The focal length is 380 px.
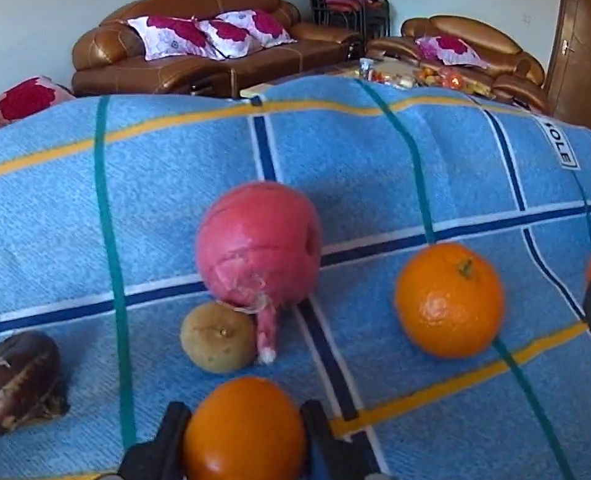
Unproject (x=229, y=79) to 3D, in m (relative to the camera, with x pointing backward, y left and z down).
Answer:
(-1.942, 0.328, -0.900)

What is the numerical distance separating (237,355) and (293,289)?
0.102 feet

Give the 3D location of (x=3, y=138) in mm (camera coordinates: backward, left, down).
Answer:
(-155, 152, -65)

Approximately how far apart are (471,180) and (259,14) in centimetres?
287.6

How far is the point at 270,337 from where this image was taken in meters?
0.126

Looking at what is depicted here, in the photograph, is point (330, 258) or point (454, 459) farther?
point (330, 258)

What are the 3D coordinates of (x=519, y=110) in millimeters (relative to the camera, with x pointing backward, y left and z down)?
(-243, -173, -108)

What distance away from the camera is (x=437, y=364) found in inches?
5.51

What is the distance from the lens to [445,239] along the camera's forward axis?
0.637 ft

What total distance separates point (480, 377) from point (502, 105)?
0.209 meters

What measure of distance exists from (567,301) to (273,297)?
0.175 m

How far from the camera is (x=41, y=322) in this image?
0.138 metres

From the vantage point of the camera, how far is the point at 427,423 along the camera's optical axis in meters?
0.119

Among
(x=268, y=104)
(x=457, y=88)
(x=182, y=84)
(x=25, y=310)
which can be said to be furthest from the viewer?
(x=182, y=84)

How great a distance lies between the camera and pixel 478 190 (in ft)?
0.669

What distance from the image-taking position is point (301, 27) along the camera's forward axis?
2.944m

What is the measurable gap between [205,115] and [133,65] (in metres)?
2.036

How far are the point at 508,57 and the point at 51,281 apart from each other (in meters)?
3.691

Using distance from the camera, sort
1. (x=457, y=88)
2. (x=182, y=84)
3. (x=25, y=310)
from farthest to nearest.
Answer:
(x=182, y=84), (x=457, y=88), (x=25, y=310)

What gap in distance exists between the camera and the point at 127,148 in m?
0.161

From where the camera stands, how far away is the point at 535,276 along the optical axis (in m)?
0.190

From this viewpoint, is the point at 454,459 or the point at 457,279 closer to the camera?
the point at 454,459

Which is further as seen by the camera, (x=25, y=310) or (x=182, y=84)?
(x=182, y=84)
